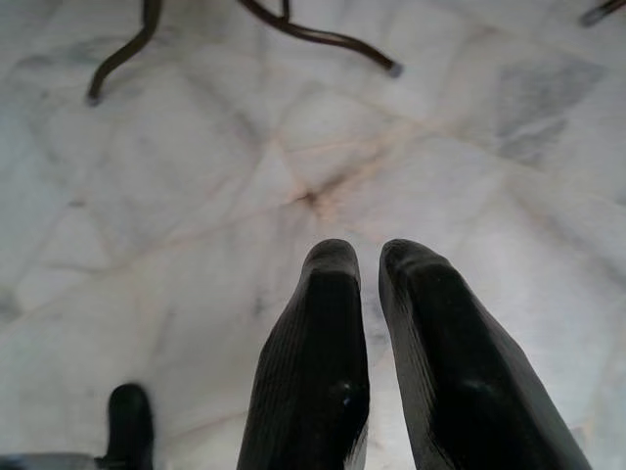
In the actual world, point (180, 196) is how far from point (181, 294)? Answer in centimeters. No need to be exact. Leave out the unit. 20
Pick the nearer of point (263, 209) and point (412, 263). point (412, 263)
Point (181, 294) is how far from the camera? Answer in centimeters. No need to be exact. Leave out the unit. 70
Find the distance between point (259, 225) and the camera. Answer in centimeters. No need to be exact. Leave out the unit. 72
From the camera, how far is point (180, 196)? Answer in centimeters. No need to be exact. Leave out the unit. 78
